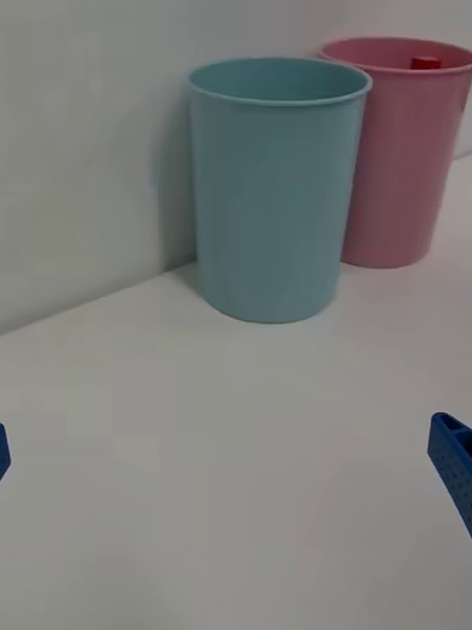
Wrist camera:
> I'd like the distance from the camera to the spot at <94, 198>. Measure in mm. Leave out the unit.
537
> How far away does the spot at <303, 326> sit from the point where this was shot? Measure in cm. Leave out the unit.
55.9
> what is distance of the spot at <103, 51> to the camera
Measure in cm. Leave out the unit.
46.9
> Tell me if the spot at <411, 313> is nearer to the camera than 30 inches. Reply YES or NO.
YES
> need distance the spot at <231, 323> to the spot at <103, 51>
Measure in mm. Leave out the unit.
278
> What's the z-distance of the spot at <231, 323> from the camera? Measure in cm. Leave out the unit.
56.2
